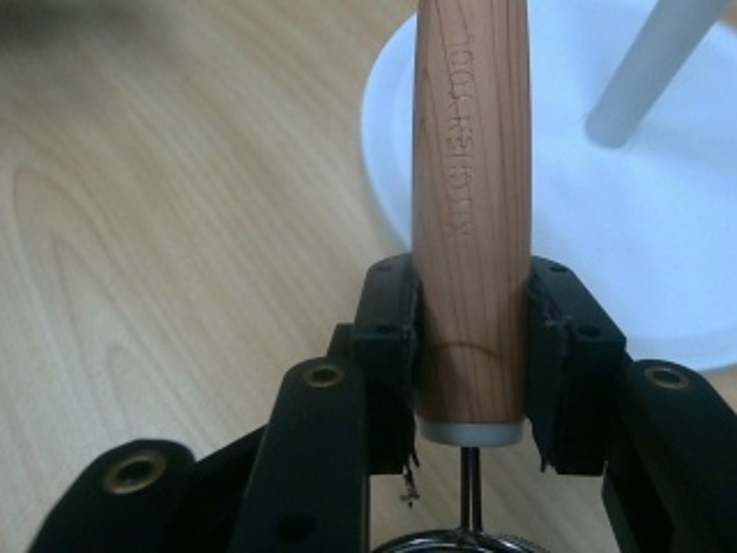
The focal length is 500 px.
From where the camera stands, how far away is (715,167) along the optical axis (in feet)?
0.660

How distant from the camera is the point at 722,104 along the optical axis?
0.708 feet

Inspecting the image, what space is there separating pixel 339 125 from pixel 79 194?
4.18 inches

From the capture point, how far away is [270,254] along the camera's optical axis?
0.635ft

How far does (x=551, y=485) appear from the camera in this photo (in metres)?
0.156

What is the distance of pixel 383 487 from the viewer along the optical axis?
0.157 metres

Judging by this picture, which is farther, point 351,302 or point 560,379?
point 351,302

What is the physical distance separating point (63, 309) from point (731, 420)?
19.6cm

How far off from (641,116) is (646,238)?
0.049 meters

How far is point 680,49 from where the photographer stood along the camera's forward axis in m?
0.158

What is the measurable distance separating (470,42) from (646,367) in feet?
0.207

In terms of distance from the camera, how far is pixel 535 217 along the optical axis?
0.621ft

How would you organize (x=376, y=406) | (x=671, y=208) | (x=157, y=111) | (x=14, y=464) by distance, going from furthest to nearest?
(x=157, y=111) → (x=671, y=208) → (x=14, y=464) → (x=376, y=406)

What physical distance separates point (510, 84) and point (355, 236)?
0.369ft

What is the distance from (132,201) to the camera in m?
0.203

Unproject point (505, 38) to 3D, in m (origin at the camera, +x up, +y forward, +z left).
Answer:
(0.044, 0.090, -0.025)

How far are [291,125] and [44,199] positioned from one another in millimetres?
99

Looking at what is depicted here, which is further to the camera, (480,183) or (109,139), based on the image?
(109,139)

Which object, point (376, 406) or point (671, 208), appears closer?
point (376, 406)

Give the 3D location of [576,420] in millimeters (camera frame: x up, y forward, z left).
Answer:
(-22, 75, -32)

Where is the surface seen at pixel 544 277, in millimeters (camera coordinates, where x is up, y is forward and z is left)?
(0, 90, -33)

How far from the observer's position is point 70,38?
242 mm

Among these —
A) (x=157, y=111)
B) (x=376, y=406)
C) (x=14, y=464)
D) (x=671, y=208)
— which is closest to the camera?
(x=376, y=406)
